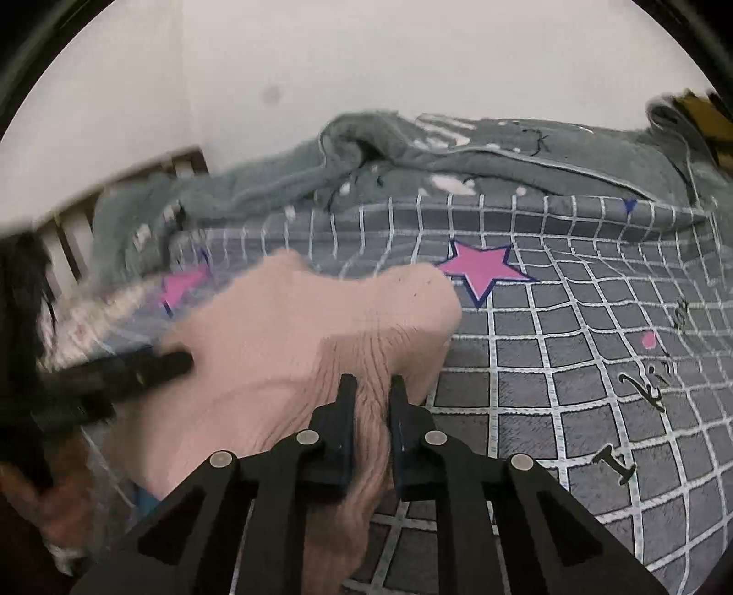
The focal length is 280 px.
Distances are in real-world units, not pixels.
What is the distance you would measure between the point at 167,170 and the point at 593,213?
1278 millimetres

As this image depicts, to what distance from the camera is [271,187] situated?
459 mm

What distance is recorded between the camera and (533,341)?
0.20m

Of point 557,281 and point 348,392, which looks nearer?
point 348,392

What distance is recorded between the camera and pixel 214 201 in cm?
47.9

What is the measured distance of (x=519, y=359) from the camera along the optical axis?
0.19 meters

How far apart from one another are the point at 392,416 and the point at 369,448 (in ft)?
0.05

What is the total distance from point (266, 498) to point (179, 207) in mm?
626

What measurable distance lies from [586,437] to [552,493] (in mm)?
106

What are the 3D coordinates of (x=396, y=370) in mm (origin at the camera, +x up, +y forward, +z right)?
(-27, 126, 11)

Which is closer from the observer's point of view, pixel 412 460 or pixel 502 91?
pixel 412 460

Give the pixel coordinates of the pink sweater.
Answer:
[297,330]

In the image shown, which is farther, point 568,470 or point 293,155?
point 293,155

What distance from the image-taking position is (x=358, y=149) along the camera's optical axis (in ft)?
1.36

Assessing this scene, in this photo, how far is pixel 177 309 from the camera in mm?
347

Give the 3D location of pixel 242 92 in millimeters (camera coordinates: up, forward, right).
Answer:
(790, 707, -468)

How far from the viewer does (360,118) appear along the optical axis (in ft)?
1.24

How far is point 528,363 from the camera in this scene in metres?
0.18
